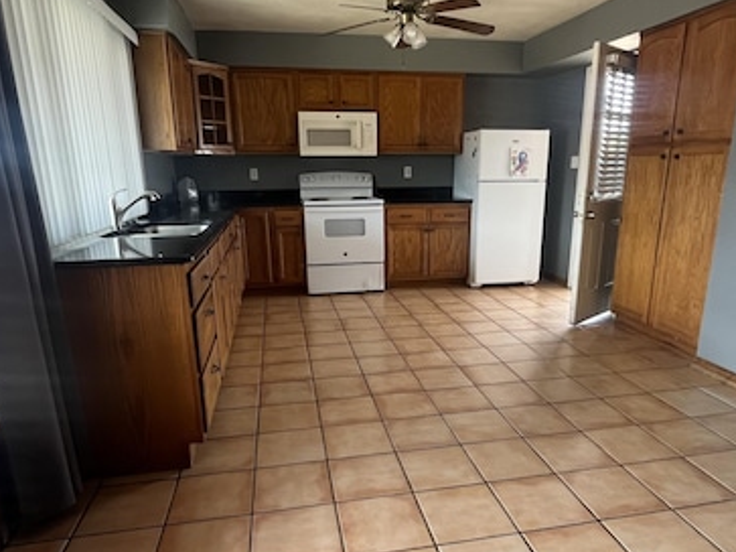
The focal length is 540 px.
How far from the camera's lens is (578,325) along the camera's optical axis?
13.5 feet

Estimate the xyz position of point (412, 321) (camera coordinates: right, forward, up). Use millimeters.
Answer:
(378, 4332, -387)

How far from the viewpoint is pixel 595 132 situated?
3.76 meters

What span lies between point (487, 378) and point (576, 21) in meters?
3.13

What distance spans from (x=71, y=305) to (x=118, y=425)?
1.71 ft

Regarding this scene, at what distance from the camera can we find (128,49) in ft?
12.3

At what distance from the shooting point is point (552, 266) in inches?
231

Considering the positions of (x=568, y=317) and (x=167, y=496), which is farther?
(x=568, y=317)

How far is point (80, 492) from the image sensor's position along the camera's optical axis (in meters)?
2.06

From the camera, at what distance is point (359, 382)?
3.13 meters

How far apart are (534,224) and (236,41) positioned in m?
3.28

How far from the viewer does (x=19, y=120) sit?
186 cm

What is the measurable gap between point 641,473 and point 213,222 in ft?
9.11

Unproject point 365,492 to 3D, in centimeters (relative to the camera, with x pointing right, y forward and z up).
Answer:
(0, 206, -85)

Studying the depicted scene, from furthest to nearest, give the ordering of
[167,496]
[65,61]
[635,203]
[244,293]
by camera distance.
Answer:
[244,293] → [635,203] → [65,61] → [167,496]

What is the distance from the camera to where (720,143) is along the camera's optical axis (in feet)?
9.93

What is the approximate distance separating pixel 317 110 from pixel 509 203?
2.06m

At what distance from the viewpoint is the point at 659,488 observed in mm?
2020

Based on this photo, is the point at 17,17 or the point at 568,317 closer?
the point at 17,17

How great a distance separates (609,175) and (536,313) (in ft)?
4.08

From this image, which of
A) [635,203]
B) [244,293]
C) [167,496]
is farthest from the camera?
[244,293]

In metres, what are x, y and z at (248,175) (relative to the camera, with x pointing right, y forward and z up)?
(-1.19, 5.62, 0.99)
